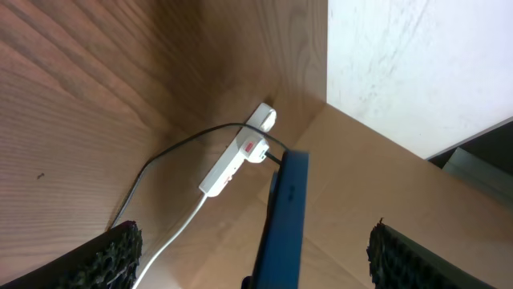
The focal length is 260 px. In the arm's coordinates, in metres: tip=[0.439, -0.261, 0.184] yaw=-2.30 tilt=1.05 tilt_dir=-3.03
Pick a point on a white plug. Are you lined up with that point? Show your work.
White plug: pixel (248, 148)
Where the gripper would land if it went straight down: (0, 26)
Gap right in the picture: about 0.153 m
Gap up in the picture: about -0.318 m
Picture right, in the arm's axes = (cos(yaw), sin(yaw)) = (cos(-2.30), sin(-2.30)) = (-0.666, -0.746)
Picture up, in the arm's axes = (-sin(yaw), cos(yaw)) = (0.746, -0.666)
Move = gap right * picture right + gap up * picture up = 0.153 * (-0.666, -0.746) + (-0.318) * (0.746, -0.666) = (-0.339, 0.098) m
New position = tip + move = (0.439, -0.261) + (-0.339, 0.098) = (0.100, -0.163) m
Distance to move = sqrt((-0.339)^2 + 0.098^2) = 0.353 m
Lined up (within 0.02 m)? 0.353 >= 0.02, so no
